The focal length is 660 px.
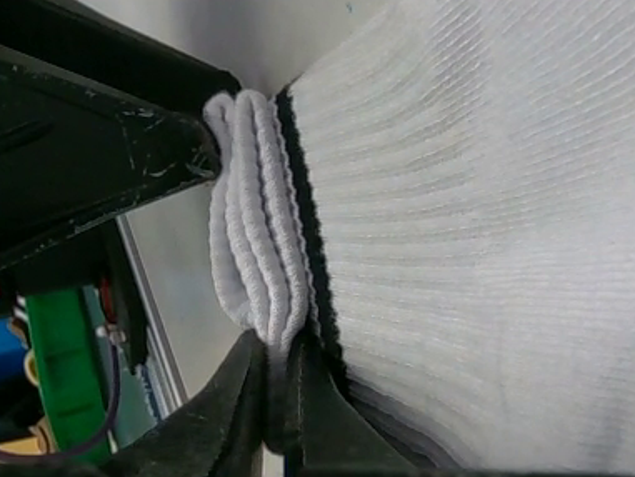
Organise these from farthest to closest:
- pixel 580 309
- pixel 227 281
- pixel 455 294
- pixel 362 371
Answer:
pixel 227 281 → pixel 362 371 → pixel 455 294 → pixel 580 309

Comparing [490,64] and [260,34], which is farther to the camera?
[260,34]

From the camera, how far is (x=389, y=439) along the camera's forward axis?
123mm

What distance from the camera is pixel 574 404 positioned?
80mm

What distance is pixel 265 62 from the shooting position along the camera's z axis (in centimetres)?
15.0

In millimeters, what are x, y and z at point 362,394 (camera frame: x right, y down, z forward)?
(9, 31, 129)

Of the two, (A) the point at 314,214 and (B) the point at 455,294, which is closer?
(B) the point at 455,294

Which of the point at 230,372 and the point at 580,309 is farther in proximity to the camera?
the point at 230,372

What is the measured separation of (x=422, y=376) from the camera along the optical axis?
109 mm

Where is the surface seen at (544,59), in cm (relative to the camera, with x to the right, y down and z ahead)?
(2.6, -2.0, 7.5)

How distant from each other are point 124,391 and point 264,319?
1.538 ft

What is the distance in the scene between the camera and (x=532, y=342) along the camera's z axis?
85mm

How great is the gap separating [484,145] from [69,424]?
0.757 meters

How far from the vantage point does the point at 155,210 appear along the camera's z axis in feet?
1.011

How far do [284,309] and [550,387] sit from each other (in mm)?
65

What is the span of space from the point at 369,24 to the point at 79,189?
77mm

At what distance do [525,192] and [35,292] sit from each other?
42.0 centimetres

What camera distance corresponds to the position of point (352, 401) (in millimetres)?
133

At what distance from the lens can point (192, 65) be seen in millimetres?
165

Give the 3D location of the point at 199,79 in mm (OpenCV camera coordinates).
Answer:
(-30, -40, 166)

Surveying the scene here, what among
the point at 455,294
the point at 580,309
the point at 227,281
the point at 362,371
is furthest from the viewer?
the point at 227,281

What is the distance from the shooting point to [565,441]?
3.26 inches

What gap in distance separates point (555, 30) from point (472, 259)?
0.033 m
